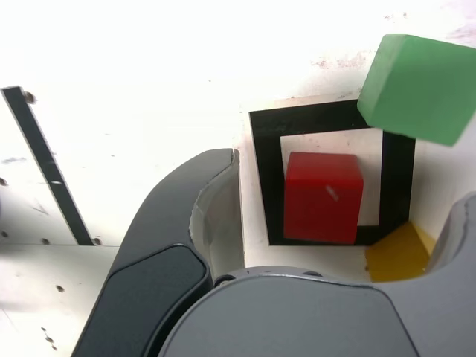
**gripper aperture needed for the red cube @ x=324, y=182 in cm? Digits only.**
4.0

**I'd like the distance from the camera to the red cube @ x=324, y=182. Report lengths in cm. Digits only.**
15.3

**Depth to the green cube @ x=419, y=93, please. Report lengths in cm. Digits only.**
12.4

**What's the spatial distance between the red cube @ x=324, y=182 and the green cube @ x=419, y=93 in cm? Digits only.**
5.8

